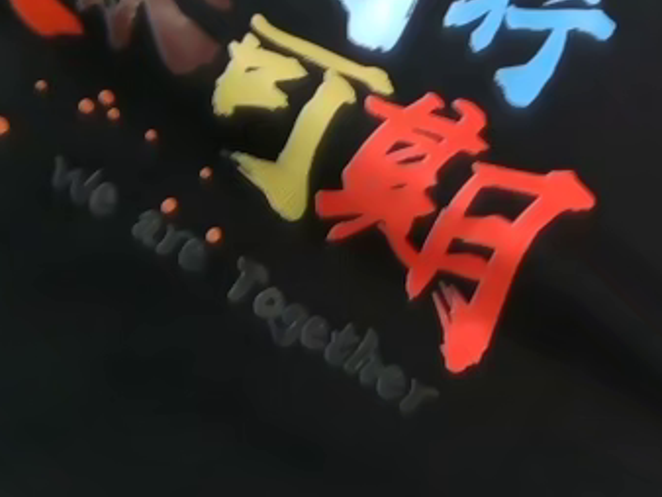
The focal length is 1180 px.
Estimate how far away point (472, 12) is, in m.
0.33
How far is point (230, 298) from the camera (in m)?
0.34
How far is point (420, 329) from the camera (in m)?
0.33
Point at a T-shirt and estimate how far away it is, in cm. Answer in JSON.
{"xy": [406, 310], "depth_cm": 32.7}
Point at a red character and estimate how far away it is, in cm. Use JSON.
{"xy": [394, 173], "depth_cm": 31.6}
